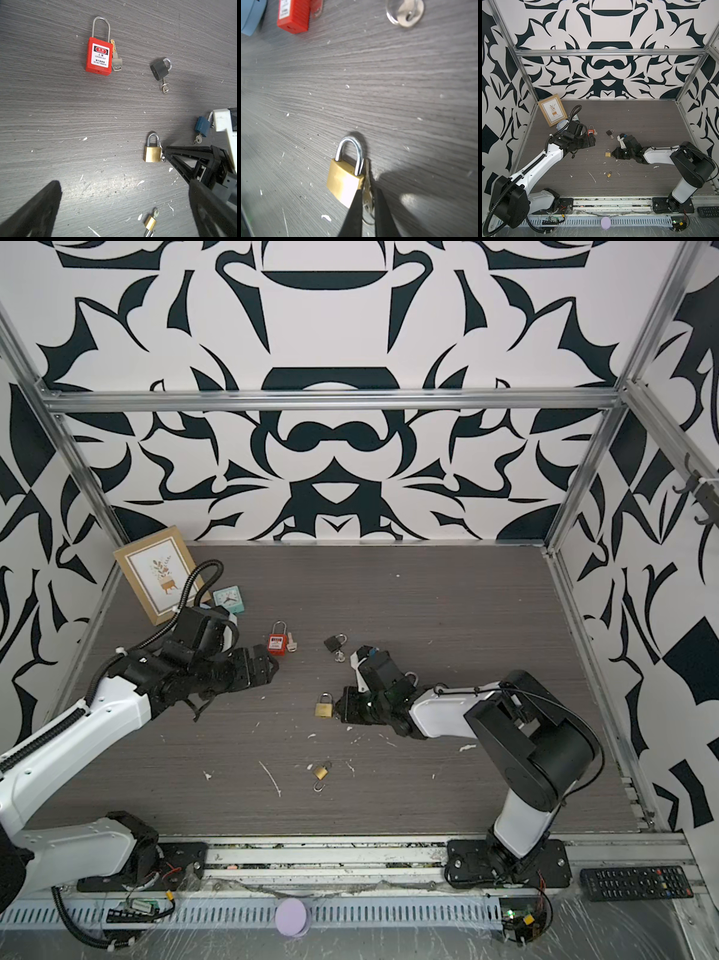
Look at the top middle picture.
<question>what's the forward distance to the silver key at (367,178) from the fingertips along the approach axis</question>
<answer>0.012 m</answer>
